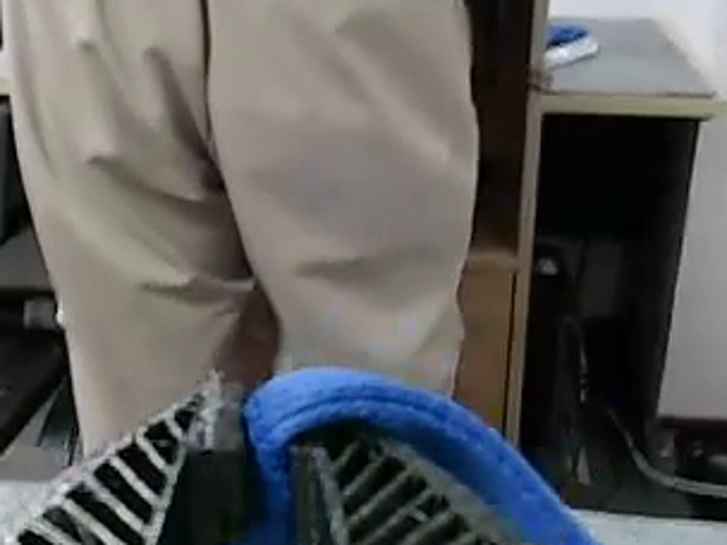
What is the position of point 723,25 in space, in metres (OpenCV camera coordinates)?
(0.511, -0.353, 1.567)

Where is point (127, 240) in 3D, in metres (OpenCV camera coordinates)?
(-0.162, -0.022, 0.738)

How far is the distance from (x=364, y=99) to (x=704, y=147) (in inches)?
39.12

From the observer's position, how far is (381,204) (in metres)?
0.706

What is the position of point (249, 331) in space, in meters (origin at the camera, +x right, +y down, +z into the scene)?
(-0.084, 0.043, 0.796)

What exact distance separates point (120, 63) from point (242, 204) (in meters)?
0.119

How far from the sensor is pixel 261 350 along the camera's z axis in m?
0.809

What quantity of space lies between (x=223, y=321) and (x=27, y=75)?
21.9 cm

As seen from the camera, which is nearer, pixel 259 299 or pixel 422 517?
pixel 422 517

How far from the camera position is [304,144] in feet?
2.209

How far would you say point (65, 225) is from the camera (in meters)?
0.746

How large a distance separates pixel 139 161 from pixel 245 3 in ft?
0.434

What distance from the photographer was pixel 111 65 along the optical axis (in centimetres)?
67.6

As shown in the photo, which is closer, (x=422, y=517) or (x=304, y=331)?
(x=422, y=517)

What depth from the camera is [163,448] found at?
119 millimetres

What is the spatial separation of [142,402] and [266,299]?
121 millimetres

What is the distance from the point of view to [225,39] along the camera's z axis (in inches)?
25.55

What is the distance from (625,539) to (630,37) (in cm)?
116.0

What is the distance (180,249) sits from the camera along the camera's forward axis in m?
0.746

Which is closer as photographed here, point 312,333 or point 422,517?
point 422,517

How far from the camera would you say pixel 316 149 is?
26.63 inches
